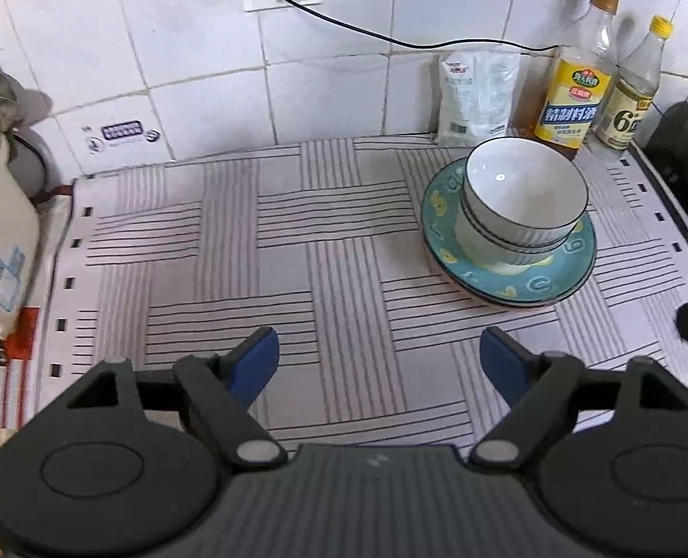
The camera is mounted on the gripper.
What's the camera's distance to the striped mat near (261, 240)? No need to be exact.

0.45 m.

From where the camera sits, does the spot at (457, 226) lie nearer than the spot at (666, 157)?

Yes.

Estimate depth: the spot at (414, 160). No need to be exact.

0.51 m.

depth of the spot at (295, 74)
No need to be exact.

0.45 m.

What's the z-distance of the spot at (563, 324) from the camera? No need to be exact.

0.40 m.

